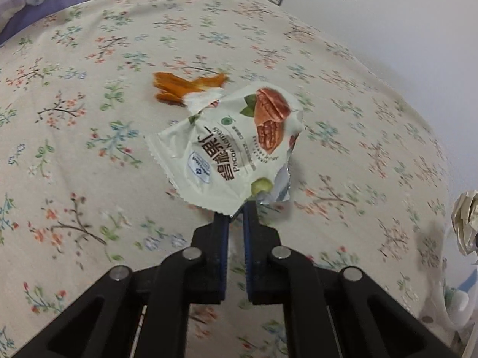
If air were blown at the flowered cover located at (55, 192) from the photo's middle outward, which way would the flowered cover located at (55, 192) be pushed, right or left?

Left.

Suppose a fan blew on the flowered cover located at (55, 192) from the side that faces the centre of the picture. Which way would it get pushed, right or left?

Left.

